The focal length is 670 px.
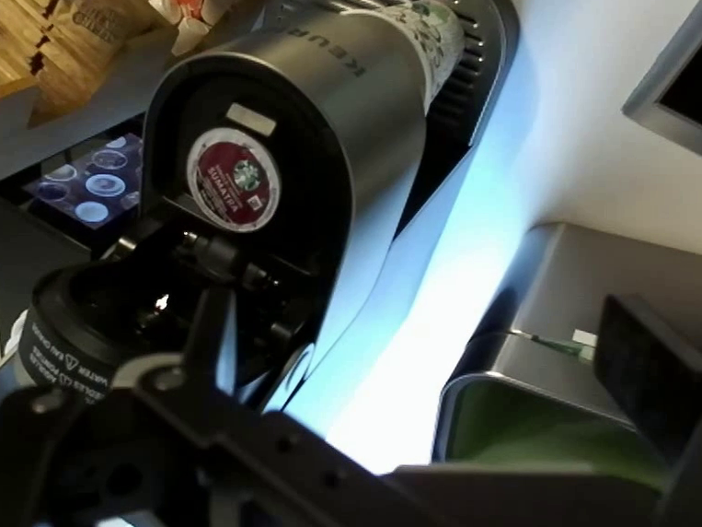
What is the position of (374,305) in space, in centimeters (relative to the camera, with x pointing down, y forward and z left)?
(2.9, 47.2, -1.5)

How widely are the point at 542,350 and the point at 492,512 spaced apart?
14.29 inches

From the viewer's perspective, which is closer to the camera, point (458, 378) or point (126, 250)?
point (126, 250)

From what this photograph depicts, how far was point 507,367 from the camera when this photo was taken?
0.42 m

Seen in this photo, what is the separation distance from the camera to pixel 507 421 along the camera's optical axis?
1.647ft

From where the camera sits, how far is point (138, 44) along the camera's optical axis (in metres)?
0.47

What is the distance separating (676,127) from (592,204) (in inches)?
3.33

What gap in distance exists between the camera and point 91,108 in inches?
17.65

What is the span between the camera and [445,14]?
18.68 inches

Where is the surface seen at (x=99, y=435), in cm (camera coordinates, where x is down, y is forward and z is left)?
(2.8, 10.6, 4.1)

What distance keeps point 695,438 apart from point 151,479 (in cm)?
8.4

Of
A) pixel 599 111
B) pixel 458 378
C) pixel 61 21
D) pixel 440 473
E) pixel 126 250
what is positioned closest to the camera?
pixel 440 473

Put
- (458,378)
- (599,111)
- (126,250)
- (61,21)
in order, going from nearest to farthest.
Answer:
(126,250) < (458,378) < (61,21) < (599,111)

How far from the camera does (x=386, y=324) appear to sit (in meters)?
0.58

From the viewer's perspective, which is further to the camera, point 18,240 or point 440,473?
point 18,240

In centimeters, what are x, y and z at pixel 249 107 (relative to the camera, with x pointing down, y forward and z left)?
(-7.0, 29.6, 4.5)

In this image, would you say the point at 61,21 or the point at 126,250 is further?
the point at 61,21

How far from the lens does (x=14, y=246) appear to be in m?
0.36

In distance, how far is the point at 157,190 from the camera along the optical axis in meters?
0.34

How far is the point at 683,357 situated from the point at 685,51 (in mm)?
419

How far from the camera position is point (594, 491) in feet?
0.32

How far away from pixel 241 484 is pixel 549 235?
51.0cm

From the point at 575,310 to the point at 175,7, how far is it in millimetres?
408
